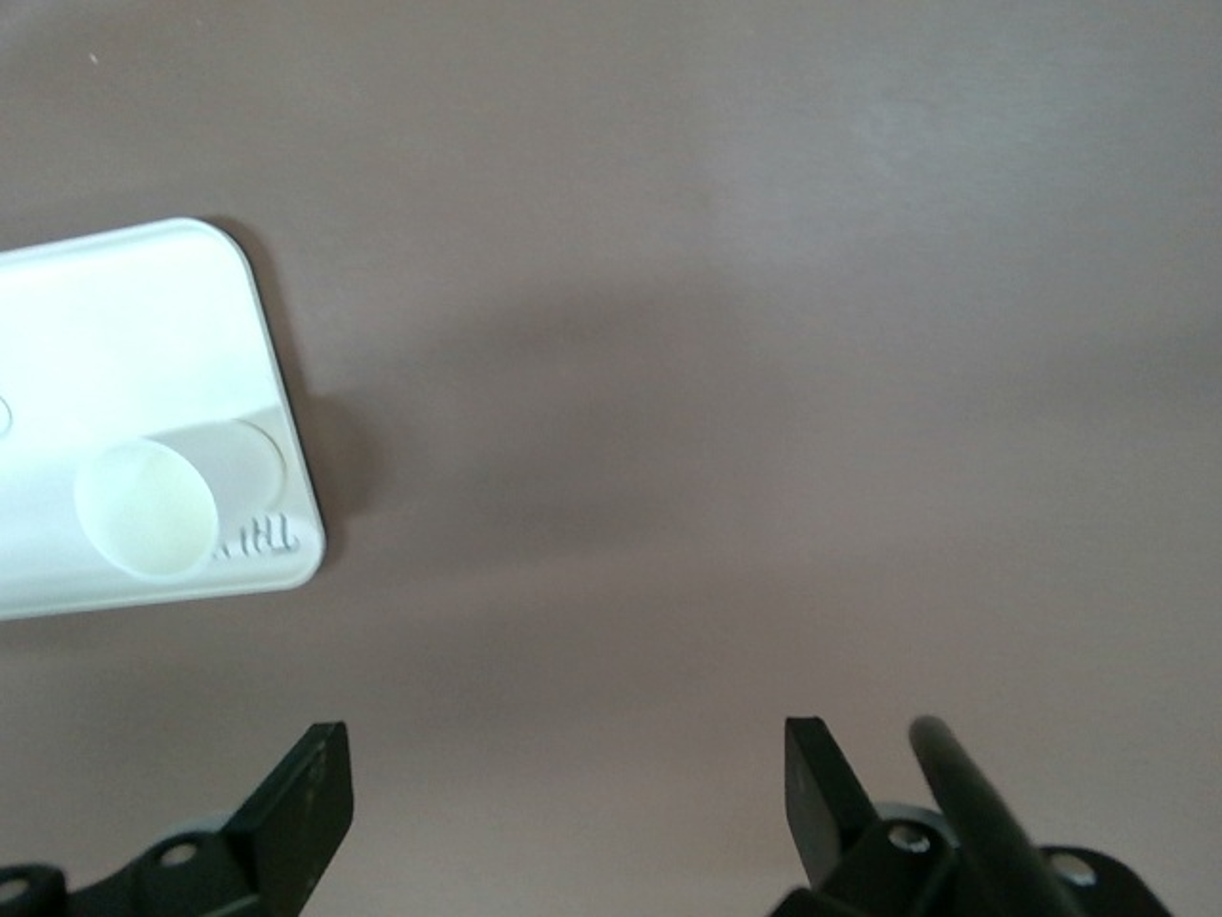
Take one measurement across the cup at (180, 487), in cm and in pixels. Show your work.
Real span ≈ 7.2 cm
Opposite edges: (168, 433), (198, 570)
Span in pixels = sqrt((198 - 168)^2 + (570 - 433)^2) = 140 px
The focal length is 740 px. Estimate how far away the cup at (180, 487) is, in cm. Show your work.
Depth = focal length * real span / span in pixels = 740 * 7.2 / 140 = 38.1 cm
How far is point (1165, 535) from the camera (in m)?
0.395
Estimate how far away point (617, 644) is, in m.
0.451
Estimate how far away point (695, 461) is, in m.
0.414
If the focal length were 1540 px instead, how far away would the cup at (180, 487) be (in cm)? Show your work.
Depth = focal length * real span / span in pixels = 1540 * 7.2 / 140 = 79.2 cm
